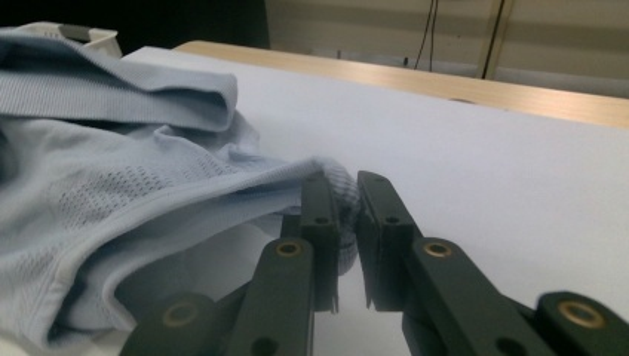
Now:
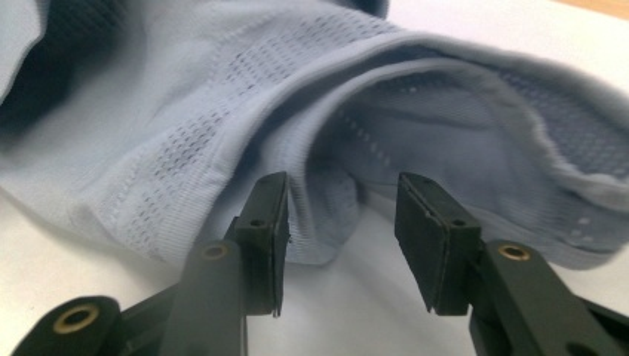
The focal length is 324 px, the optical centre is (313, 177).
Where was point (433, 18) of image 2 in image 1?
[287, 113]
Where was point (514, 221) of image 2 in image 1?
hidden
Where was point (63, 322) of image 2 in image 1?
on the gripper
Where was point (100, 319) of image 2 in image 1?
on the gripper
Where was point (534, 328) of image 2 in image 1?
on the gripper
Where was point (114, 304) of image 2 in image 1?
on the gripper
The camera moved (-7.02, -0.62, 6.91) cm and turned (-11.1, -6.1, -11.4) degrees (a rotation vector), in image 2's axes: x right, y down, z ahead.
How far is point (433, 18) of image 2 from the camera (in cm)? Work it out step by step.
In image 1: (287, 113)
Lens distortion: small
Corrected for the turn = (287, 113) rotated by (11.1, 6.1, 11.4) degrees = (341, 44)
Shift in x = 341 - 433 = -92 px
Pixels from centre = 341 - 313 = 28 px
Depth = (focal length · move right - pixels from centre · move ahead) / shift = (324 · (-7.02) - 28 · 6.91) / (-92) = (-2274.48 - 193.48) / (-92) = -2467.96 / (-92) = 26.8 cm
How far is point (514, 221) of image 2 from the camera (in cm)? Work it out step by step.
In image 1: hidden, so can't triangulate
Depth ≈ 9.7 cm
